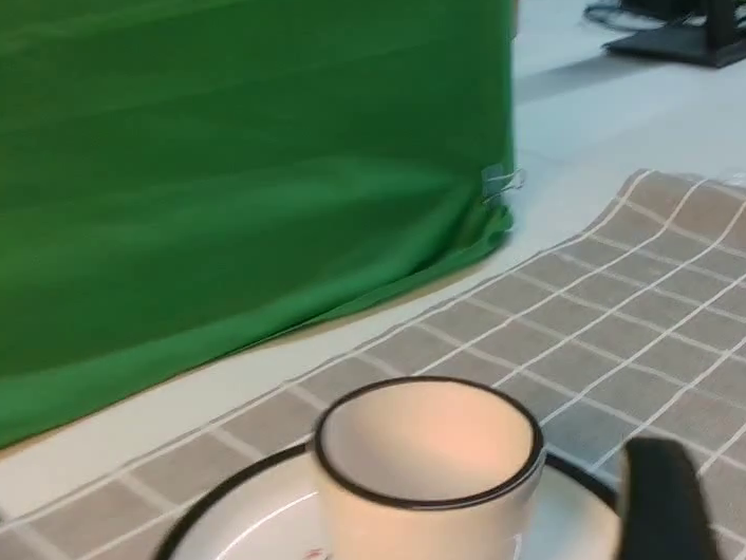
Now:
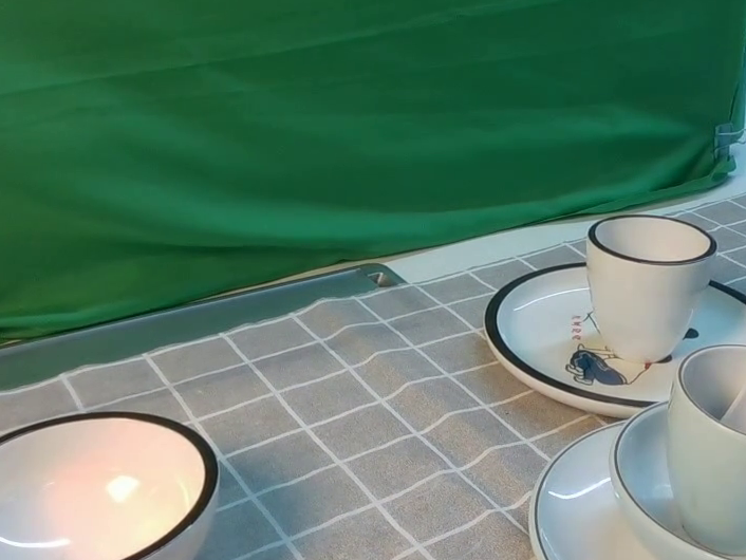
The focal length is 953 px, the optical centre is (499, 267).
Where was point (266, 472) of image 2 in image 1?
out of view
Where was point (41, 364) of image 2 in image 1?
out of view
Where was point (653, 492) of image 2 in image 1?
out of view
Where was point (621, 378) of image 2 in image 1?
out of view
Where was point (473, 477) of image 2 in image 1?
out of view
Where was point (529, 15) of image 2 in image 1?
[180, 31]
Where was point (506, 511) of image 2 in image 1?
out of view
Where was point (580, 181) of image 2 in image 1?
[301, 277]
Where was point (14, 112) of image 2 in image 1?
out of view
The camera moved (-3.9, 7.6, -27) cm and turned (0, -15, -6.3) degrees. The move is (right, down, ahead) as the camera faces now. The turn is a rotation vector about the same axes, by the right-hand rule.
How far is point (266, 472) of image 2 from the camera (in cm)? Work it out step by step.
Match in image 1: out of view, so can't triangulate
Estimated depth: about 49.9 cm
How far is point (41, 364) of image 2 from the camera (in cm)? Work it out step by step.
Match in image 1: out of view, so can't triangulate
Estimated depth: about 58.5 cm
